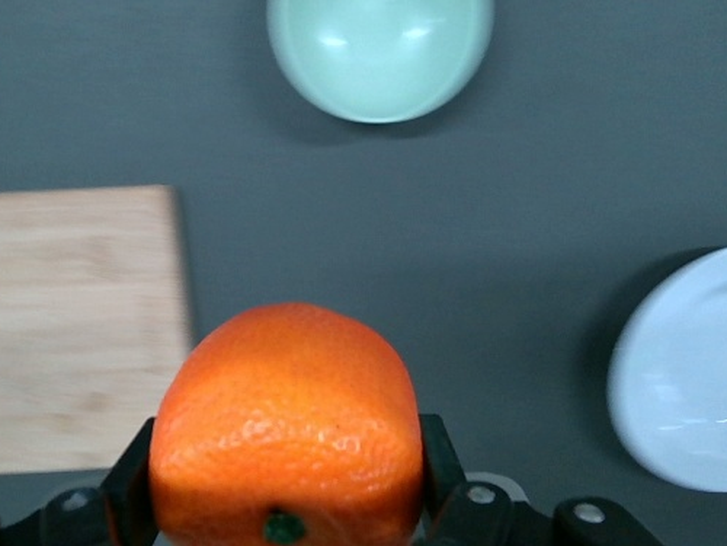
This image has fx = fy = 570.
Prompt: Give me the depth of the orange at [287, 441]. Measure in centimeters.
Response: Roughly 11.6 centimeters.

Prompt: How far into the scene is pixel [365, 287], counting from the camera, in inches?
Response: Roughly 18.1 inches.

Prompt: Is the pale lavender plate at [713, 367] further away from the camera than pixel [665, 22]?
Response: Yes.

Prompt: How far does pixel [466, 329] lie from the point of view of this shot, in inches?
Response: Roughly 18.7 inches.

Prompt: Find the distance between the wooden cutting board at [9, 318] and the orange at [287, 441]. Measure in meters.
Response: Roughly 0.415 meters.

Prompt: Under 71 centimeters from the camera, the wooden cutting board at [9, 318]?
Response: Yes.

